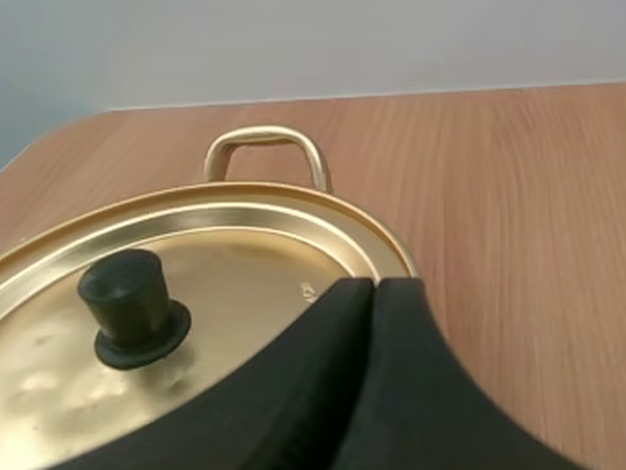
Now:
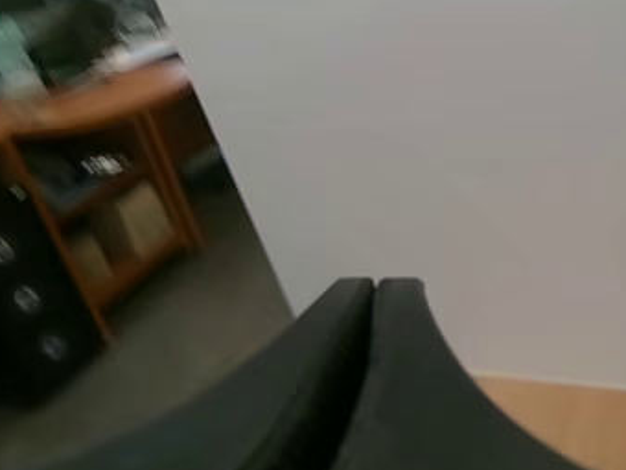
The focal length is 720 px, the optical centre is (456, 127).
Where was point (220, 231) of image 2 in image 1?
out of view
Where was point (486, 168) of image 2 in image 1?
out of view
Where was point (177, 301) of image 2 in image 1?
out of view
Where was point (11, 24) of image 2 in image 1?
out of view
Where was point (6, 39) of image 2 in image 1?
out of view
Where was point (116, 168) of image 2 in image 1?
out of view
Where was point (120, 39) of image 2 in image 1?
out of view
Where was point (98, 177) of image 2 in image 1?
out of view
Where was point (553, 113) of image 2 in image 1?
out of view
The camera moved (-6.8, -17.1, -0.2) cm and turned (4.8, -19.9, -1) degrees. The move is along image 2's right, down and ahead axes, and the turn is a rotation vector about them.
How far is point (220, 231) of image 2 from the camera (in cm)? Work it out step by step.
Same point in image 1: out of view, so can't triangulate
Estimated depth ~ 281.3 cm
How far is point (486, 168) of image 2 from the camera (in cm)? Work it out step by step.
Same point in image 1: out of view, so can't triangulate
Estimated depth ~ 49.7 cm
